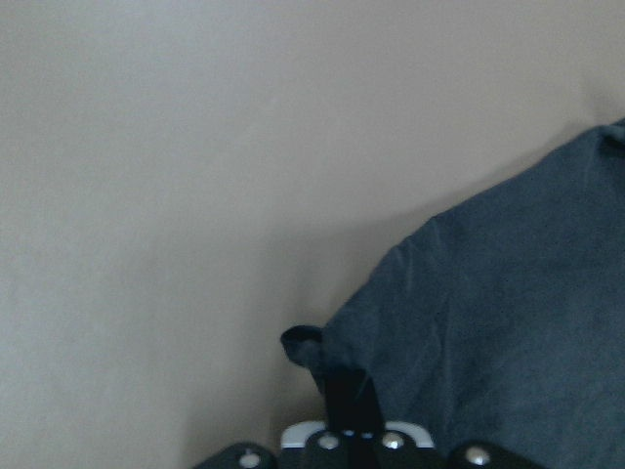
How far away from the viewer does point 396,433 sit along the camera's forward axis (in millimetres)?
115

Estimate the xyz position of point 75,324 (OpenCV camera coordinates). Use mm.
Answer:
(-87, 32, 167)

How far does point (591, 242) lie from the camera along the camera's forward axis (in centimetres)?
23.3

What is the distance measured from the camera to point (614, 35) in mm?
324

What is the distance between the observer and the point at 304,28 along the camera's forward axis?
22.2 centimetres

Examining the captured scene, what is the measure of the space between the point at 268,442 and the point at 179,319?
0.059 metres

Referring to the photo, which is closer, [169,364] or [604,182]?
[169,364]

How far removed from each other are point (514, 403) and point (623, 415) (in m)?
0.059

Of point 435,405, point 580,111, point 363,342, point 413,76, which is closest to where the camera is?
point 363,342

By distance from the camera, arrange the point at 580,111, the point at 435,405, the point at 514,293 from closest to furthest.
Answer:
1. the point at 435,405
2. the point at 514,293
3. the point at 580,111

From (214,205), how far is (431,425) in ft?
0.407

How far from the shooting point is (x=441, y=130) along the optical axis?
0.777 ft

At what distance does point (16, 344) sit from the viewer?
16.1 centimetres

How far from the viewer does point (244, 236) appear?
0.189m

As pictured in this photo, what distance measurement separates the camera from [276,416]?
180 mm

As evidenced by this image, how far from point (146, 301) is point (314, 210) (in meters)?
0.078

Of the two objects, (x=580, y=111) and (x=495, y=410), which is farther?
(x=580, y=111)

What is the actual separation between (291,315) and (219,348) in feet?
0.105

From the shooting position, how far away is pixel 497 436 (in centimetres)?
19.0

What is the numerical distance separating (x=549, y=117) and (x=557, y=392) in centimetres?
16.1

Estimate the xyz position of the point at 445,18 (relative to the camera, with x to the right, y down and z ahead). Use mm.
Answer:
(76, -125, 259)

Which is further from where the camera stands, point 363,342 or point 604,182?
point 604,182

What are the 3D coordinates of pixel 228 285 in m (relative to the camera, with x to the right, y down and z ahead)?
(-0.035, 0.020, 0.185)
